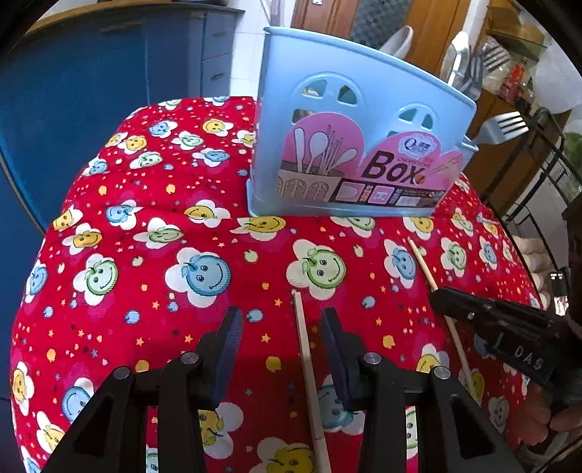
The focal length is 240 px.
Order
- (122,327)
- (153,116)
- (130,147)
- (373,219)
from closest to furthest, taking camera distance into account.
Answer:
(122,327)
(373,219)
(130,147)
(153,116)

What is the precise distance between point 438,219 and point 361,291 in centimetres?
13.4

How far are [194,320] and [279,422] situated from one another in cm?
7.4

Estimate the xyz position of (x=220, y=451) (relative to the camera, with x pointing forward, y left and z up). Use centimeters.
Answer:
(7.7, 3.4, -10.5)

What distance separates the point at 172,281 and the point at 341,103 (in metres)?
0.140

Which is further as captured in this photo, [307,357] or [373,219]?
[373,219]

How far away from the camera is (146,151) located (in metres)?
0.223

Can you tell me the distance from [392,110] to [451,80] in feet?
4.640

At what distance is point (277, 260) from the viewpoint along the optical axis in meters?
0.147

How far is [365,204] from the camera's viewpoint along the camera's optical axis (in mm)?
182

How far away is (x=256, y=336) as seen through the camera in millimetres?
124

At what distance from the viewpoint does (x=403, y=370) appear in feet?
0.229

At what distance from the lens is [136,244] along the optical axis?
14.0 cm

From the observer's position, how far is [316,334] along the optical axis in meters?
0.131

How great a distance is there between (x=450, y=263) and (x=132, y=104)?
0.751m

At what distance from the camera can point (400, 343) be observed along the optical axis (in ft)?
0.434

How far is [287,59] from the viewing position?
95mm

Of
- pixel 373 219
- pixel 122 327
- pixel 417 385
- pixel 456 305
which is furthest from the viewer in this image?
pixel 373 219

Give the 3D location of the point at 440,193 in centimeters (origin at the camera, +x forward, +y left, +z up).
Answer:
(19.3, -14.4, 4.3)

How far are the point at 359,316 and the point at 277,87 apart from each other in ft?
0.469

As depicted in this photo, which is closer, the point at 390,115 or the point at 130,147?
the point at 390,115

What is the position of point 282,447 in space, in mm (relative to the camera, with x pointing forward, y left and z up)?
(85, 4, -106)

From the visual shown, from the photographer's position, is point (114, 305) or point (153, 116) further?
point (153, 116)
